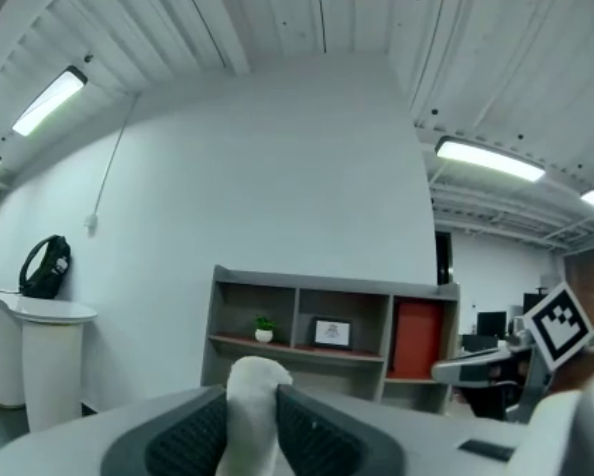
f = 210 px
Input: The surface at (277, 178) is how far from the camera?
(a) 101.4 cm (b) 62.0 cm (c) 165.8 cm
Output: (a) 101.4 cm
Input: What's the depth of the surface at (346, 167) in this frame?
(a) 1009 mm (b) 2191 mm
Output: (a) 1009 mm
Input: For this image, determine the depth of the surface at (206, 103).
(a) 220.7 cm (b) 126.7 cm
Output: (b) 126.7 cm
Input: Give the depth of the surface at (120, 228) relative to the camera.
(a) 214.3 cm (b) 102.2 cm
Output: (b) 102.2 cm
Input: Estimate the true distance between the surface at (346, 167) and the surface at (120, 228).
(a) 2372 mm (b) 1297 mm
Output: (b) 1297 mm
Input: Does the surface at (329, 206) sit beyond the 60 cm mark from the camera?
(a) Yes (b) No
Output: (a) Yes
